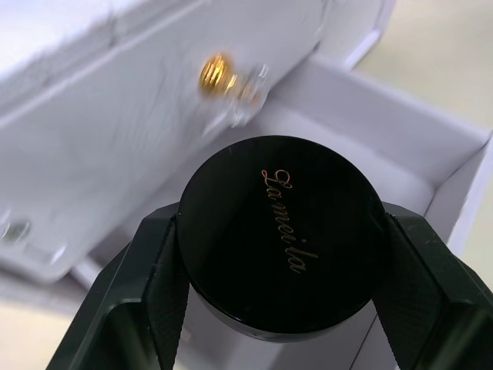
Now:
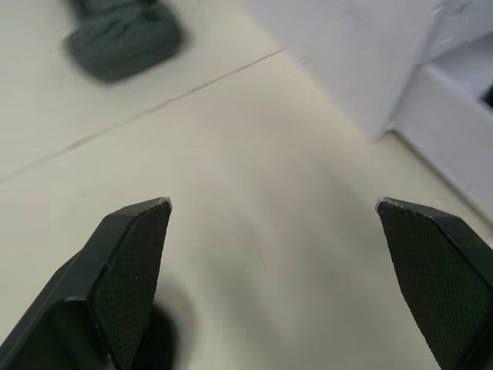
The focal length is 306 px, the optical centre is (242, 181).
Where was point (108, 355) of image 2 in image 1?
on the gripper
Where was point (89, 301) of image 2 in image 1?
on the gripper
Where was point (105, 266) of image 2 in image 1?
on the gripper
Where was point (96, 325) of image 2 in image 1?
on the gripper
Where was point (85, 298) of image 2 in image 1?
on the gripper
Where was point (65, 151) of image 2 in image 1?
out of view
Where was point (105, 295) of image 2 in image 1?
on the gripper
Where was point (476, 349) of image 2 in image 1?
on the gripper
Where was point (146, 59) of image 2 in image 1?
out of view
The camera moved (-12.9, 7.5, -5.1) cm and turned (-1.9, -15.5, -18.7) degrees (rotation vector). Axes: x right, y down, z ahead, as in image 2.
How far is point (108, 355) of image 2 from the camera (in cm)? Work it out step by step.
Same point in image 1: it moves with the camera, so can't triangulate
Depth: about 6.1 cm
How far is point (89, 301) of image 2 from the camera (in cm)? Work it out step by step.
Same point in image 1: it moves with the camera, so can't triangulate
Depth: about 5.5 cm
